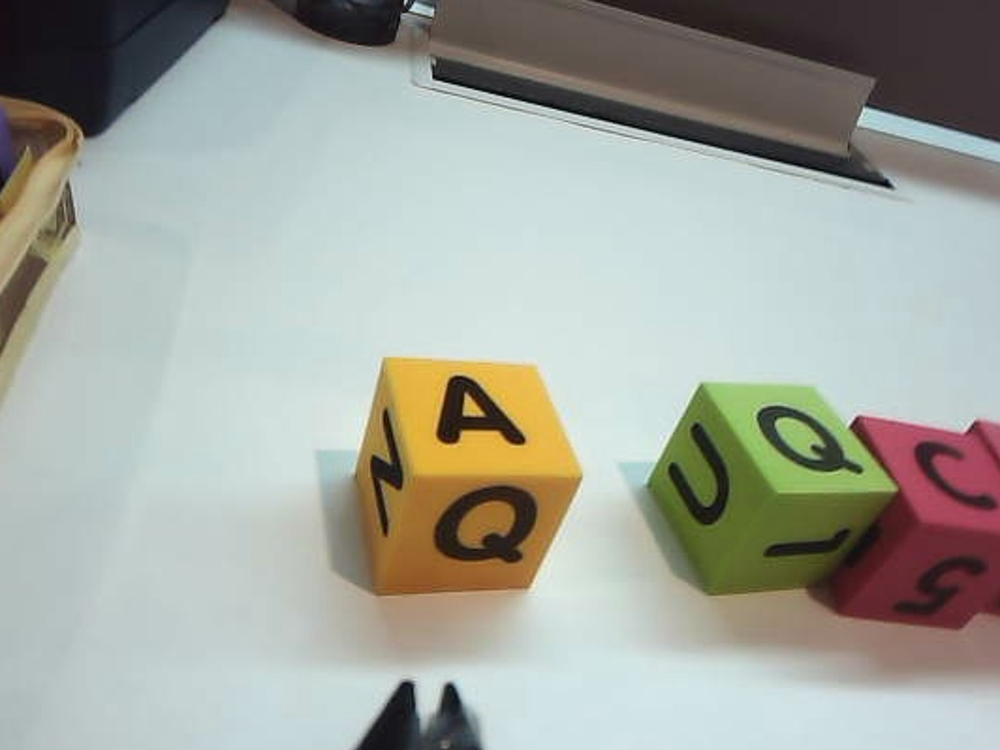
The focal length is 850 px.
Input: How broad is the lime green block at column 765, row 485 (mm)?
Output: 70 mm
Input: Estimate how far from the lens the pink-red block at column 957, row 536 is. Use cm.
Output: 27.3 cm
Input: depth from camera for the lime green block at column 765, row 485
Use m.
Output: 0.260 m
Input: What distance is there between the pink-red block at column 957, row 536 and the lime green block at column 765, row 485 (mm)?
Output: 68 mm
